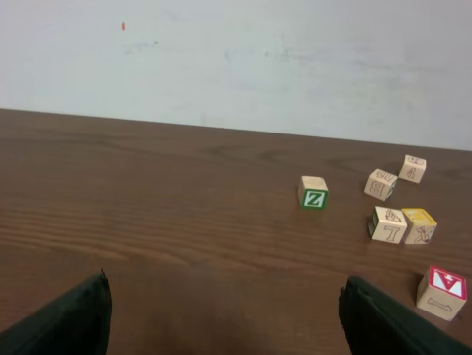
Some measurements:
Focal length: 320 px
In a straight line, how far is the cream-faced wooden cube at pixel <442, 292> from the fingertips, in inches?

11 in

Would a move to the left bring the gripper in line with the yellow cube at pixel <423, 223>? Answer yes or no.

no

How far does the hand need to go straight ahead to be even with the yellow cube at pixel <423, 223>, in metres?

0.23 m

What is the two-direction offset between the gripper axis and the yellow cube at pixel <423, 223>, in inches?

right: 9 in, down: 5 in

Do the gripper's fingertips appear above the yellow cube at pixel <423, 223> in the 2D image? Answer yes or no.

no

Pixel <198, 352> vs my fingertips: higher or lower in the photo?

lower

